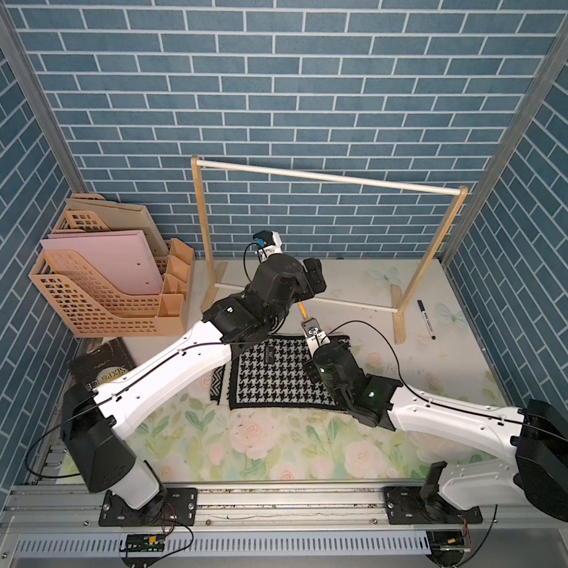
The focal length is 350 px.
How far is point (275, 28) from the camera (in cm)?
74.3
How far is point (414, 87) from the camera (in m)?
0.838
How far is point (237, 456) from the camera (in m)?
0.827
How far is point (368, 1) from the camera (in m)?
0.712
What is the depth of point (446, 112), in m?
0.887
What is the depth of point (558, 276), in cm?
79.2
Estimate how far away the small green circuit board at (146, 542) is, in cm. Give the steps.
Real size ≈ 8.2 cm
Edge pixels: (127, 542), (165, 542)
Size in pixels = 165 - 127 = 38 px
Distance from the camera = focal length × real size / size in pixels = 350 × 8.2 / 38 = 75.5 cm
